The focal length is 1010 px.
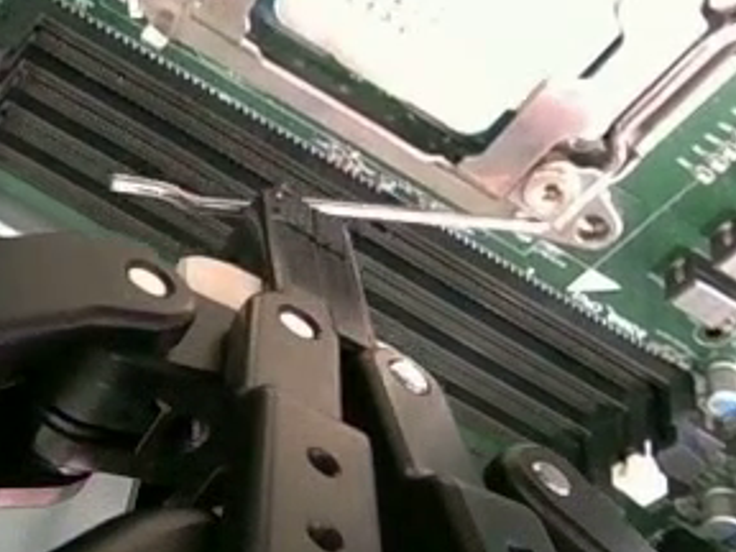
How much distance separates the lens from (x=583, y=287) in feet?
0.621

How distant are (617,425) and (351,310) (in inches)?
3.18

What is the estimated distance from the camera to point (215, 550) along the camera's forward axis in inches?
3.31

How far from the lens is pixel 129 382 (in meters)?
0.107

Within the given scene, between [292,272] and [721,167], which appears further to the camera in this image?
[721,167]

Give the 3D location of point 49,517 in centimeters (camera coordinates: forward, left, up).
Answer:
(16.1, 5.3, -4.0)

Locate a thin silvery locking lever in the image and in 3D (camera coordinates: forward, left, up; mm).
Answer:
(146, 187), at (183, 41, 16)

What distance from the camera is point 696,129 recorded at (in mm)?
165

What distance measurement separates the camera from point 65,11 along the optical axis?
165 millimetres

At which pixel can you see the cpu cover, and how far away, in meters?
(660, 47), 0.150 meters

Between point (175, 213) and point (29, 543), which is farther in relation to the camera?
point (175, 213)

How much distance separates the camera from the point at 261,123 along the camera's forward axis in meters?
0.176

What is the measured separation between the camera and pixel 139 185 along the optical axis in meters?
0.183

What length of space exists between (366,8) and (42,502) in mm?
85

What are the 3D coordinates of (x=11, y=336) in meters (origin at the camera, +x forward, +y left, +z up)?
(0.093, 0.034, -0.006)

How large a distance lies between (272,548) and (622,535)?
5.5 cm

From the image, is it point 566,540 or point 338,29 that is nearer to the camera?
point 566,540

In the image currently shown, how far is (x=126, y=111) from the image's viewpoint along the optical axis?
6.86 inches

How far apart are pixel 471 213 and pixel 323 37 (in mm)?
44
